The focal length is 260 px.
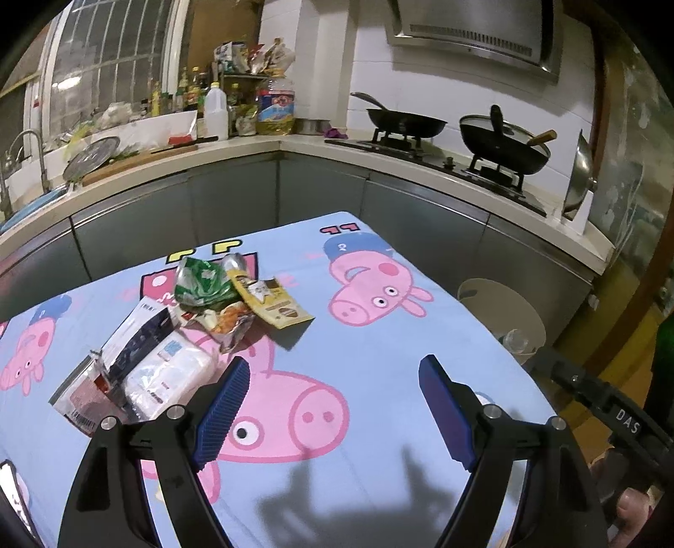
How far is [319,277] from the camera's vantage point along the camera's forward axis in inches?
15.56

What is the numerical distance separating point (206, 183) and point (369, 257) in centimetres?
60.6

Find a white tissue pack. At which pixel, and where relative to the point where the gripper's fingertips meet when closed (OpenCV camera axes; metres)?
[167,375], offset (-0.160, 0.048, 0.070)

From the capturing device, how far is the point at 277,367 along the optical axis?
26.9 centimetres

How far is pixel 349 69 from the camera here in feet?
3.21

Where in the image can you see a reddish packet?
(82, 401)

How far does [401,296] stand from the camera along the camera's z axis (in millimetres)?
382

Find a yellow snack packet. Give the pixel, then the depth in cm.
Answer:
(272, 302), 30.5 cm

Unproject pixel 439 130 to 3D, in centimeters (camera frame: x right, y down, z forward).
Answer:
(39.5, -59.8, 77.7)

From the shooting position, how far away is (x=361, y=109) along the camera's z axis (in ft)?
3.65

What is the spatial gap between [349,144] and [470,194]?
18.03 inches

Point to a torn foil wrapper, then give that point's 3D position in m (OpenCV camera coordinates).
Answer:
(230, 323), at (-0.116, 0.037, 0.270)

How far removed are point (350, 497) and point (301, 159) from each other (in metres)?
0.95

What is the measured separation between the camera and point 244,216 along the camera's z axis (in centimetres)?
90.8

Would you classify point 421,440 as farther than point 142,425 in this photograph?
Yes

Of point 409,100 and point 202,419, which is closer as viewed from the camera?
point 202,419

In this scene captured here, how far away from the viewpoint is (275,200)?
3.276 feet

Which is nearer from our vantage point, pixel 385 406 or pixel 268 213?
pixel 385 406

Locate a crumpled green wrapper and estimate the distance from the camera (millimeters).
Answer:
(202,285), 303 millimeters

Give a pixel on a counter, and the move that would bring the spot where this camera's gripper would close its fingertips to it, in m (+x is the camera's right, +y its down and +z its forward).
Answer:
[378,160], offset (0.129, -0.413, 0.551)

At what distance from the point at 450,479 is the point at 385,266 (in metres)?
0.34

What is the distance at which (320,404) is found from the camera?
0.802ft

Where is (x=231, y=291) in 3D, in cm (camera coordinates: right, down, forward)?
(-12.6, 0.2, 30.0)
